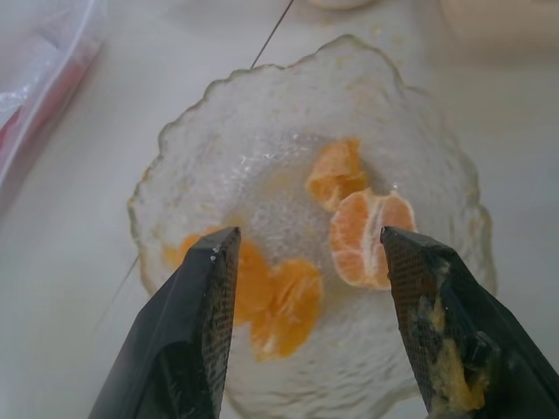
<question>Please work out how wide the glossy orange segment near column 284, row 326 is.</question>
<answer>approx. 2.7 centimeters</answer>
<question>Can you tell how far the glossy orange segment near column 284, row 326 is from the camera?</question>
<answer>approx. 18.5 centimeters</answer>
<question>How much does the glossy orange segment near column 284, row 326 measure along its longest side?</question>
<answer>approx. 5.9 centimeters</answer>
